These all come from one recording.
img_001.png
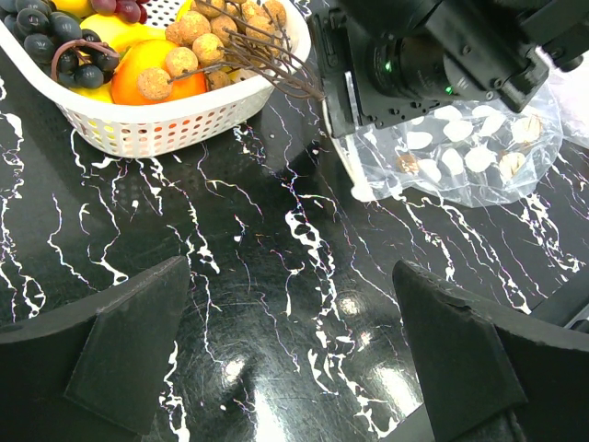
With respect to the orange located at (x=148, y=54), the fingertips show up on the right side of the frame.
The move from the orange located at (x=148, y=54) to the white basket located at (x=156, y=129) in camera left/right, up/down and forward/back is 9 mm to the right, 59 mm down and 5 mm back.
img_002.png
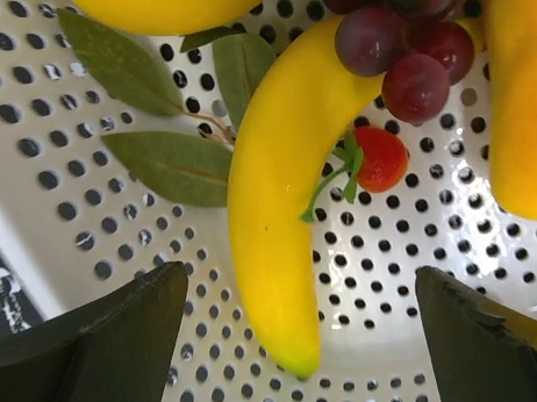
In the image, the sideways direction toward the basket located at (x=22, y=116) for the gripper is left.
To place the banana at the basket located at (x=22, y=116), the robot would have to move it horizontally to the left in the image.
